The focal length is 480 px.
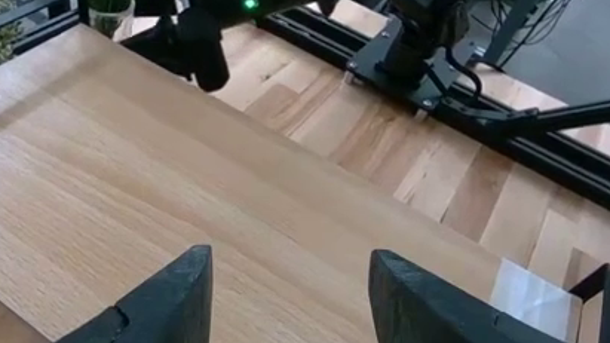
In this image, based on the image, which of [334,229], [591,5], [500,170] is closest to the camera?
[334,229]

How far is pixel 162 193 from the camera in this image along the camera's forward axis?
11.19 inches

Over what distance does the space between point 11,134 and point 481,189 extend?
1.601 ft

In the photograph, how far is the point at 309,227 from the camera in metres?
0.293

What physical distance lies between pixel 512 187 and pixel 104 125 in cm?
47.4

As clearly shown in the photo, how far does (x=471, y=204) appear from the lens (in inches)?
21.94

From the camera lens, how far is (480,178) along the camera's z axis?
0.591 metres

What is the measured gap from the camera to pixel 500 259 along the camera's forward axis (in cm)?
31.3

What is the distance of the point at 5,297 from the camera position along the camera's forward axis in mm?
218

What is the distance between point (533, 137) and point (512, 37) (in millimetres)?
1266

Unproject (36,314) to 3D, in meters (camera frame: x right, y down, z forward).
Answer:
(-0.130, 0.069, 0.217)

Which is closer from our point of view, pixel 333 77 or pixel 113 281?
pixel 113 281

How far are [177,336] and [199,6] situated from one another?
13.52 inches

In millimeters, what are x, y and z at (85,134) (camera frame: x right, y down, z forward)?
(-143, -24, 301)

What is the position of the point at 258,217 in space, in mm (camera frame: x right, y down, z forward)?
(-29, 28, 289)

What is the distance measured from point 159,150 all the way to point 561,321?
0.263m

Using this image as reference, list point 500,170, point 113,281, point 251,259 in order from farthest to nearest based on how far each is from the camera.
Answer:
point 500,170 → point 251,259 → point 113,281

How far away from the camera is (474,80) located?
26.22 inches

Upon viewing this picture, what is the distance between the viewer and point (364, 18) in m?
0.782

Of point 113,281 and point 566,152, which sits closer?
point 113,281

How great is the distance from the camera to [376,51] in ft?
2.227

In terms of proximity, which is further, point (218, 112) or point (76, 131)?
point (218, 112)

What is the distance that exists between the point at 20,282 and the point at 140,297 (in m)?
0.193
